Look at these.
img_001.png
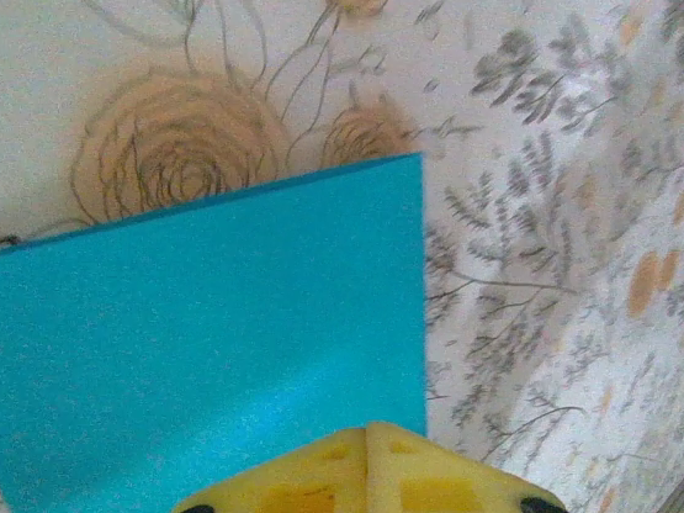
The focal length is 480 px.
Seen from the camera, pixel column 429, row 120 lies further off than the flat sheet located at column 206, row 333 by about 1.3 inches.
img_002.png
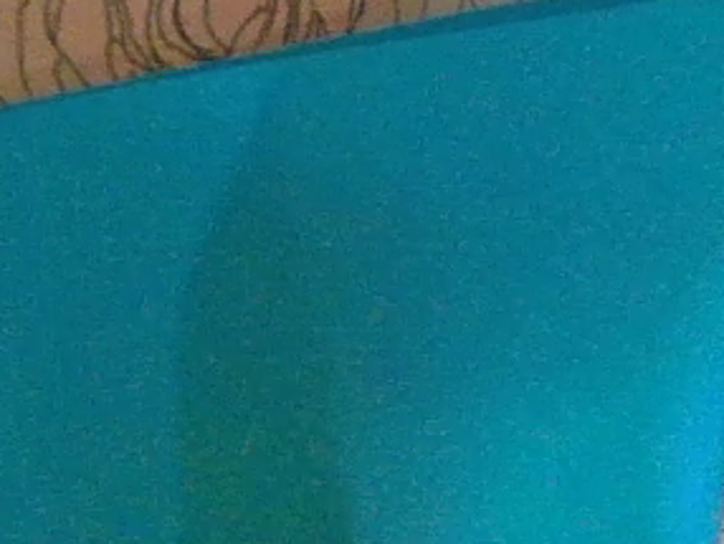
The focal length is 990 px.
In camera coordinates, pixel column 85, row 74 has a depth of 2.4 inches.
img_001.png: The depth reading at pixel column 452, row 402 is 6.4 inches.
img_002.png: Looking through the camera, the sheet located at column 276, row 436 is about 3.1 inches away.
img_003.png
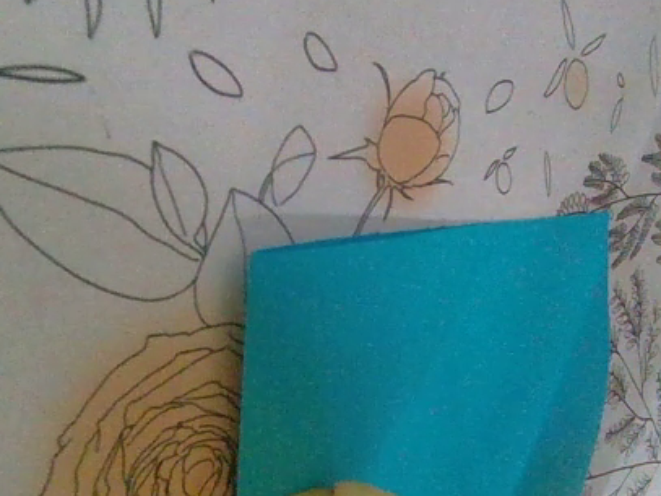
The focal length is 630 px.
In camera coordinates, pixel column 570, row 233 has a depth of 5.0 inches.
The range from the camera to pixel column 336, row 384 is 3.5 inches.
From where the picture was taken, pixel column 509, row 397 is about 4.8 inches away.
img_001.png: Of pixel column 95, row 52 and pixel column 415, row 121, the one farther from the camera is pixel column 415, row 121.
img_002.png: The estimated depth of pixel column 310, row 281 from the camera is 3.0 inches.
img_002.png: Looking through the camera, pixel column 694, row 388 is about 4.4 inches away.
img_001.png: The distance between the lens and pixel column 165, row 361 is 3.4 inches.
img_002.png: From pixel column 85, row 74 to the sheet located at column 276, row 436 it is 1.3 inches.
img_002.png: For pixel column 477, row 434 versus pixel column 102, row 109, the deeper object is pixel column 477, row 434.
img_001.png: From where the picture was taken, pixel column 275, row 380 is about 4.1 inches away.
